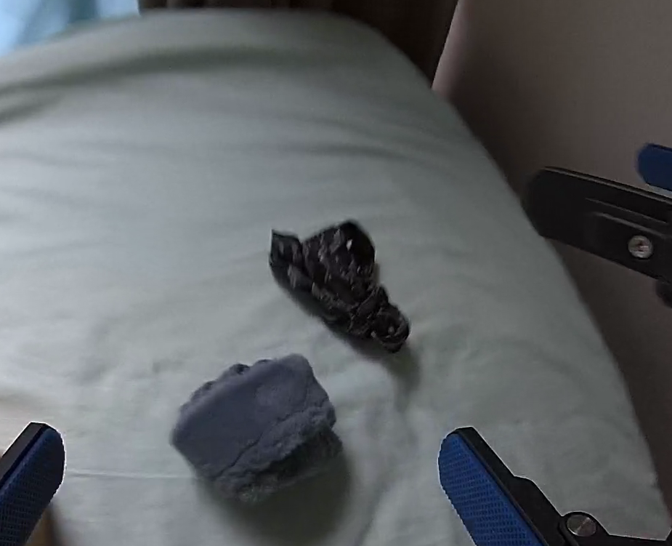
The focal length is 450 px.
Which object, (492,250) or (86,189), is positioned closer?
(86,189)

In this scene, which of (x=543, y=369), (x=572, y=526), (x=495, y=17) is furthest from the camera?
(x=495, y=17)

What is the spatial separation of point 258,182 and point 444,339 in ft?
0.688

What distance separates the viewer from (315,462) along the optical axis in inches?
8.59

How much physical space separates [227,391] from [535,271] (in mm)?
320

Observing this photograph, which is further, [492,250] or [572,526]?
[492,250]

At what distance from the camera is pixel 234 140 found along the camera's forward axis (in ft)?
1.377

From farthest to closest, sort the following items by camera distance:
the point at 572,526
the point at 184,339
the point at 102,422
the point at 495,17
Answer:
the point at 495,17
the point at 184,339
the point at 102,422
the point at 572,526

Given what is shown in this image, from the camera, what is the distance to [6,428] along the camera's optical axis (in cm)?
22.1

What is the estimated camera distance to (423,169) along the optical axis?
45.6cm

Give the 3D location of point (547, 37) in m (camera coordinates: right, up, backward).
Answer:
(0.324, 0.342, -0.539)

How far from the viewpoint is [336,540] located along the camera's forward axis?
0.779 feet

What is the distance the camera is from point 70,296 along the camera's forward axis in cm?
29.0

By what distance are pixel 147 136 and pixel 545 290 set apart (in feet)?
1.349

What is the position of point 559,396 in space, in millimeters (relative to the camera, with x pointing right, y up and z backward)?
(190, -96, -331)

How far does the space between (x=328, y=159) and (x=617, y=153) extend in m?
0.384

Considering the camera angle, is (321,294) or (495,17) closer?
(321,294)

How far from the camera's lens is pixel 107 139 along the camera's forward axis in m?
0.388

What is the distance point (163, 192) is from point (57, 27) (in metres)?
0.602

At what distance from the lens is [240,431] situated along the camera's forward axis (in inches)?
7.98

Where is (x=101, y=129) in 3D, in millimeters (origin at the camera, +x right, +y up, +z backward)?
(-231, 152, -395)

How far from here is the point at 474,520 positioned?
0.092m

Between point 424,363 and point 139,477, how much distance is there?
0.212 metres
